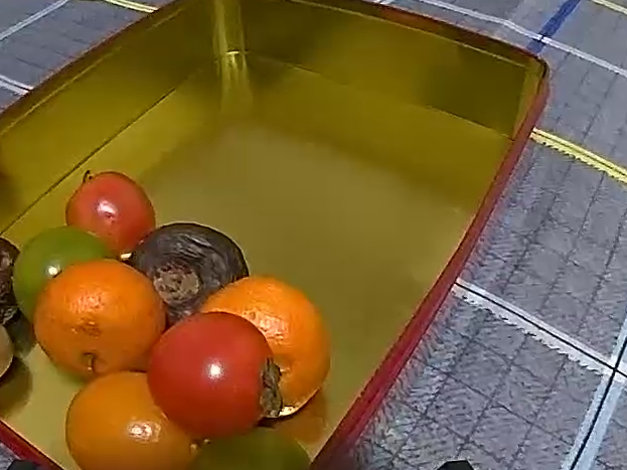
- To move the view from the red tomato at 211,374 over to the orange at 100,315, should the frame pan right or left?
1) right
2) left
- 2) left
- Suppose the camera were aimed squarely at the orange at 100,315. Which way, left or right, should it pan to center the red tomato at 211,374?
1) left
2) right
- 2) right
